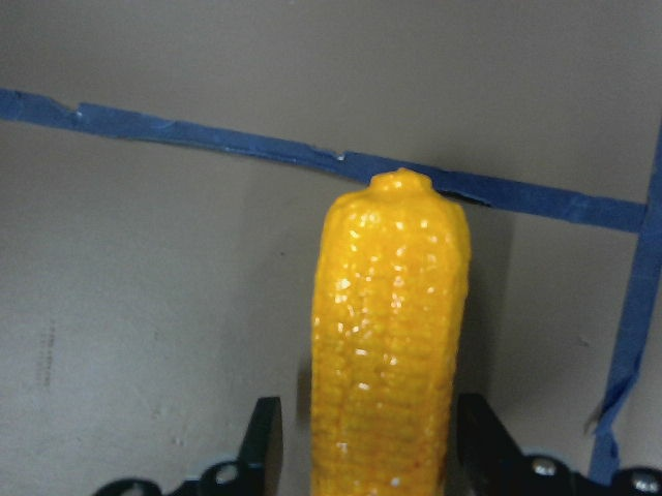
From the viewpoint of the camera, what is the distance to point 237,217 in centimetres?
15.8

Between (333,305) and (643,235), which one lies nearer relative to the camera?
(333,305)

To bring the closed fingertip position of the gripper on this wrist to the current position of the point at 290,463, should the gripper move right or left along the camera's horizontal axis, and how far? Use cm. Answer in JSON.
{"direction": "left", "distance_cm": 2.7}

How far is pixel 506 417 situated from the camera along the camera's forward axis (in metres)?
0.159

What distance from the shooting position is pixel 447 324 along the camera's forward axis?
0.406 feet

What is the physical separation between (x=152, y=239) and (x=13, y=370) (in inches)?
2.60

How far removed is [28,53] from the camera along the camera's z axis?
6.15 inches

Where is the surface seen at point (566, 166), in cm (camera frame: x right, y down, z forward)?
(7.5, -2.5, 15.5)

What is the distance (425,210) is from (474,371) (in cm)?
6.6

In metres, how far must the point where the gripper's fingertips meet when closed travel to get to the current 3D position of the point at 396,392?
0.041

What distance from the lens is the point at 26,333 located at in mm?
161

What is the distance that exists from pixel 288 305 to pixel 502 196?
7.9cm

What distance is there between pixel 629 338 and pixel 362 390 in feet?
0.315

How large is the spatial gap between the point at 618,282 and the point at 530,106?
0.065 meters

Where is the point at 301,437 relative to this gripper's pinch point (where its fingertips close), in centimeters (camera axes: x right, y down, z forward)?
(-2.3, 0.5, 0.1)

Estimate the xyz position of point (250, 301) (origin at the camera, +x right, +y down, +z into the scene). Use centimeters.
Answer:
(-2.9, 1.9, 15.9)

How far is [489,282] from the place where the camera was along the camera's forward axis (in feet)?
0.517

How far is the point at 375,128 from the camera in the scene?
0.156 metres

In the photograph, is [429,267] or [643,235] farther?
[643,235]

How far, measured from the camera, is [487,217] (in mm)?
157

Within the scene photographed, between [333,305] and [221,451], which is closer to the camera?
[333,305]

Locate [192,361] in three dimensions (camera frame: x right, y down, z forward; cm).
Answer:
(-4.8, 3.9, 16.0)

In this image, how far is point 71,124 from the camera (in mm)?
157

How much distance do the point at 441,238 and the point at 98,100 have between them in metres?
0.119
